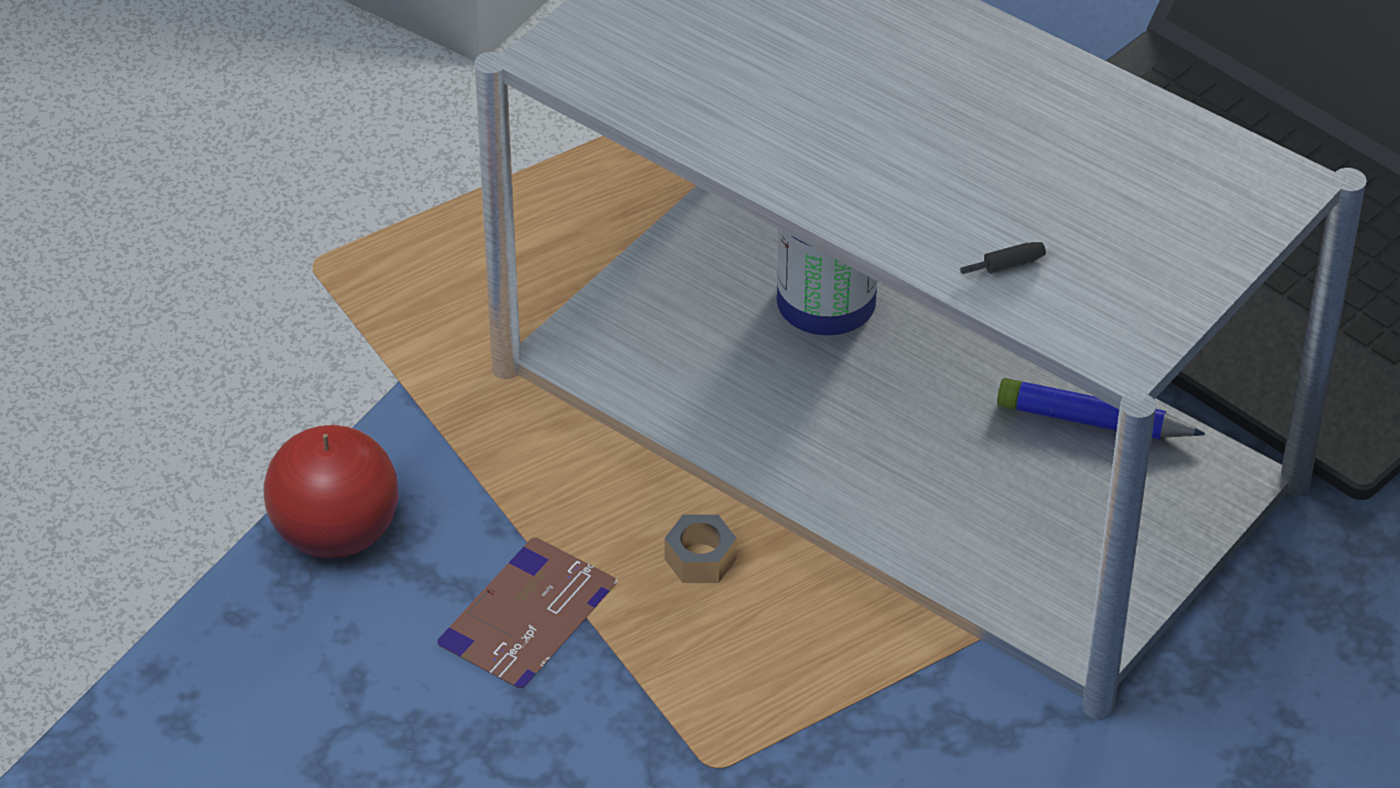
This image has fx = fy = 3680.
In this image, the depth of the card at pixel (527, 612) is roughly 1.9 m.
distance from the nut at pixel (703, 535) to pixel (153, 530) is roughly 1.1 m
The depth of the plug at pixel (1008, 258) is 1.7 m.
